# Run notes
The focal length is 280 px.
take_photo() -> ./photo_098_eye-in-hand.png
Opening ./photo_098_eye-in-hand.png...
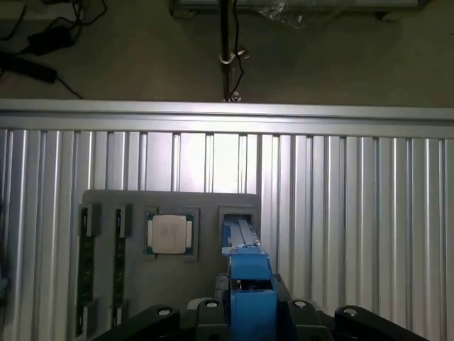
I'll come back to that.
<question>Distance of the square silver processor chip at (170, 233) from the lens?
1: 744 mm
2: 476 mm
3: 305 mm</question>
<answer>3</answer>
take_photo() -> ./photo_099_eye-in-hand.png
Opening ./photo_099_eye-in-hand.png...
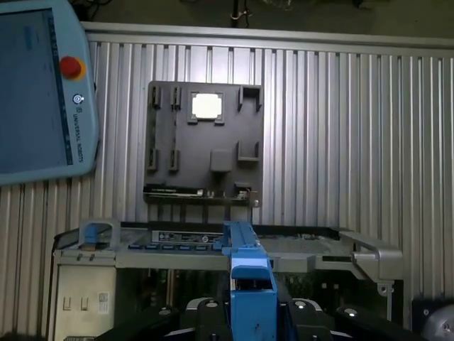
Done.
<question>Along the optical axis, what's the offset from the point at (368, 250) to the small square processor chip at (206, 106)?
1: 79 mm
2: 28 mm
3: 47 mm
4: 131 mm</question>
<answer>4</answer>
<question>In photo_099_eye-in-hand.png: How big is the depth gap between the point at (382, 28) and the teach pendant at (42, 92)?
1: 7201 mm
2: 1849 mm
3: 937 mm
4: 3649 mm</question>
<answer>3</answer>
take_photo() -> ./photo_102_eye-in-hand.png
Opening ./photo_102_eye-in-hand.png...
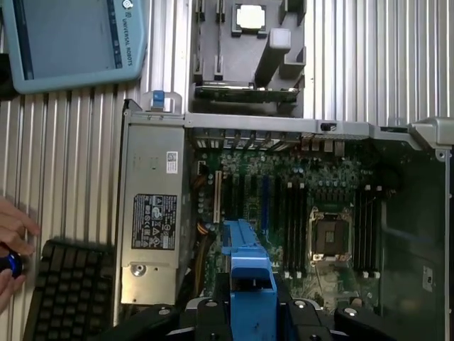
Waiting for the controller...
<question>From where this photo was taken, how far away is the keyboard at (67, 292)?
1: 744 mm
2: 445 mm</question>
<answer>2</answer>
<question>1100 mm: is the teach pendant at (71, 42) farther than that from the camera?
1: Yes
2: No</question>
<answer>2</answer>
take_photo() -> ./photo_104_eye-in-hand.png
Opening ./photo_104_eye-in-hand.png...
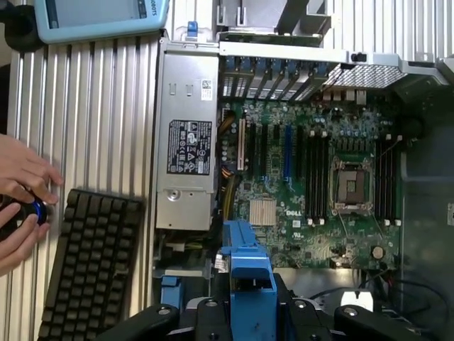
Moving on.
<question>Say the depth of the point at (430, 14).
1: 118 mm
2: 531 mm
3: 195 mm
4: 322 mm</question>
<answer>2</answer>
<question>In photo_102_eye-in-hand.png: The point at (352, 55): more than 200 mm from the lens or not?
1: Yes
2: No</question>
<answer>1</answer>
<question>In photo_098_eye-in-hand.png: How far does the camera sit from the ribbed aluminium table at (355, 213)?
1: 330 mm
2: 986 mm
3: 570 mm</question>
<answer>1</answer>
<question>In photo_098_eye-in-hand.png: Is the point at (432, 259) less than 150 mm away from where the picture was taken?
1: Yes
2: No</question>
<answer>2</answer>
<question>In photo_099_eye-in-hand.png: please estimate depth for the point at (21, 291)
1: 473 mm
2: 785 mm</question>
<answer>1</answer>
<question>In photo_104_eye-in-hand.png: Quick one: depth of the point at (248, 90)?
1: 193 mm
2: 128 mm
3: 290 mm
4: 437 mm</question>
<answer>4</answer>
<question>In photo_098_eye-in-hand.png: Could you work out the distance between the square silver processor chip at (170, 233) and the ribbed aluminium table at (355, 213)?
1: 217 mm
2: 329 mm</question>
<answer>1</answer>
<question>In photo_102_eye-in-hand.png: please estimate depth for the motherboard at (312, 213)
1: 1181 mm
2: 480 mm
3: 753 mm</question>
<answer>2</answer>
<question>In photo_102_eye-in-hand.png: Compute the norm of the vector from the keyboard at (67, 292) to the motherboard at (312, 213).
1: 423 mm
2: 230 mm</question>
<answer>1</answer>
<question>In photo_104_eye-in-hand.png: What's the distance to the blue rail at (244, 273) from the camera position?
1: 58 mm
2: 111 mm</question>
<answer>2</answer>
